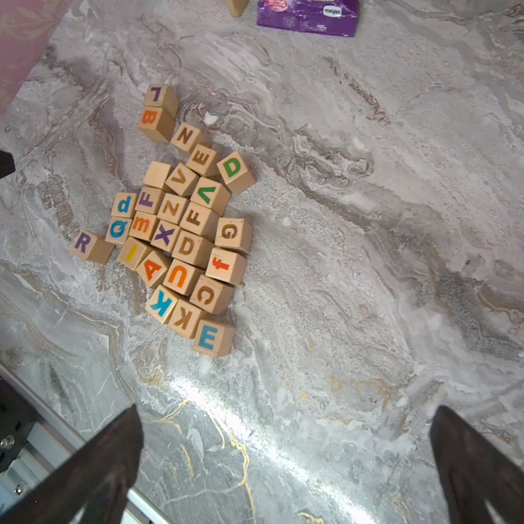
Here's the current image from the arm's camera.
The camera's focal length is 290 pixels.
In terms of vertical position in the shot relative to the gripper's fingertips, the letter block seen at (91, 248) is further up.
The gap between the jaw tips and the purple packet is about 434 mm.
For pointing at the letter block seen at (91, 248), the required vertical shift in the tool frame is down.
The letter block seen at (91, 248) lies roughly 352 mm from the fingertips.
